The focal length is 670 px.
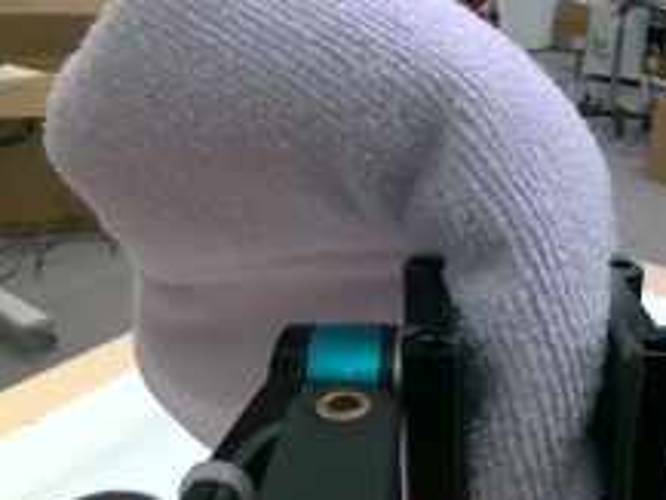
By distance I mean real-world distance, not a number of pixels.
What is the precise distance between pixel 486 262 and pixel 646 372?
0.077 ft

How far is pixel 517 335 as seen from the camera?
0.258 feet

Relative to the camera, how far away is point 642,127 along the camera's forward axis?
3.550 meters

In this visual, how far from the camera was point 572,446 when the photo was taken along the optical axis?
0.077m

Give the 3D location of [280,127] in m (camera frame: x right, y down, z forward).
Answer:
(-0.007, -0.016, 0.093)

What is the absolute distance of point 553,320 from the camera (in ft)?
0.257

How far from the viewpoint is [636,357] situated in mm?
70

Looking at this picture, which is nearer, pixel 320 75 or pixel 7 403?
pixel 320 75

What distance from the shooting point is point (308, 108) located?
0.297 ft

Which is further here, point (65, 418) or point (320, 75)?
point (65, 418)

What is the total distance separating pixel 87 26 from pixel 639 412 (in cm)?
260.4

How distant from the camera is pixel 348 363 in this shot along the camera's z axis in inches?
3.15

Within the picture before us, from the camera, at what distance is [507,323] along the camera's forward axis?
79mm

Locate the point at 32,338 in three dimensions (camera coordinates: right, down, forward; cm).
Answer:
(-69.4, 21.2, 170.6)

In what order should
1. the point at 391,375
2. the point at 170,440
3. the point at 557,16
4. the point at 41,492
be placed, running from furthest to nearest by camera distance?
the point at 557,16 → the point at 170,440 → the point at 41,492 → the point at 391,375

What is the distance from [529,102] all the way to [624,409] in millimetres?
41

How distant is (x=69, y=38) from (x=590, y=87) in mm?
3228

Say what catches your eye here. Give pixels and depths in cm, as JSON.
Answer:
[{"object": "lilac towel", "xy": [336, 191], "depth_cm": 9.4}]
